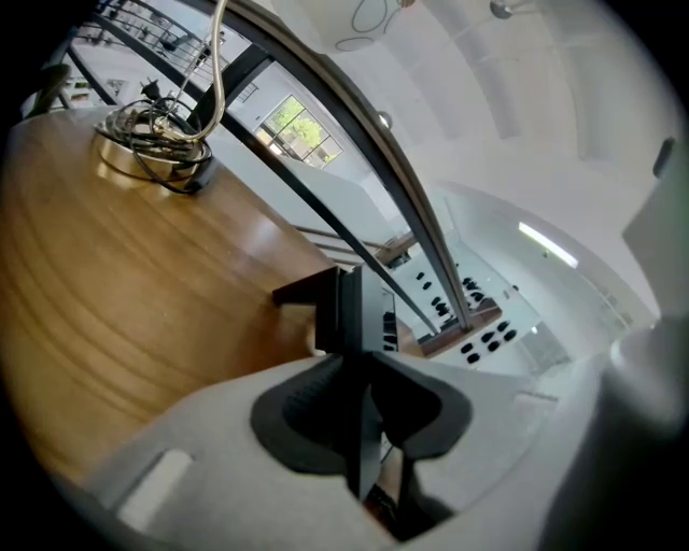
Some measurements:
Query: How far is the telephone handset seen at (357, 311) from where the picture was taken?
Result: The depth is 4.2 in.
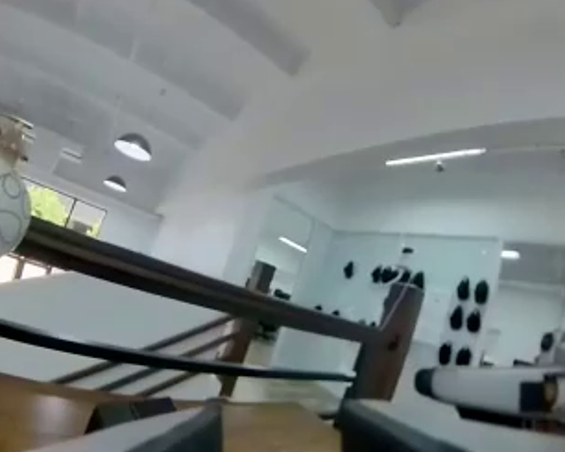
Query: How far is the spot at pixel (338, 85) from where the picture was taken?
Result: The depth is 115.8 in.
